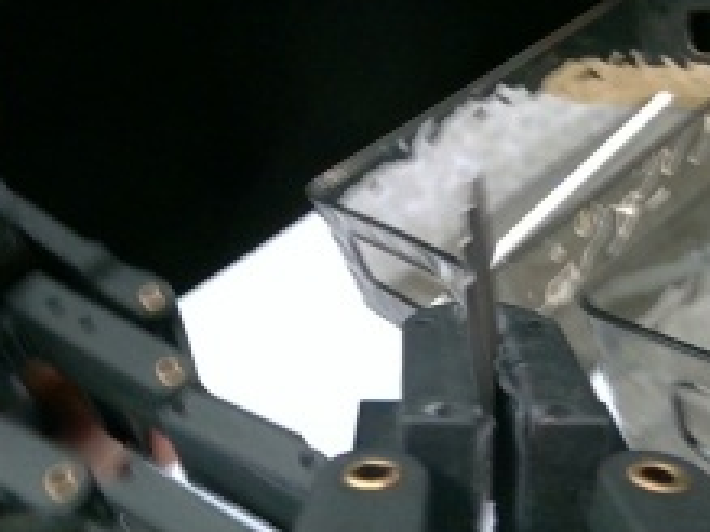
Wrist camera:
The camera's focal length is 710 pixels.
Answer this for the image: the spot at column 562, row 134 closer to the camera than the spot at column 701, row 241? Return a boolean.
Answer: False
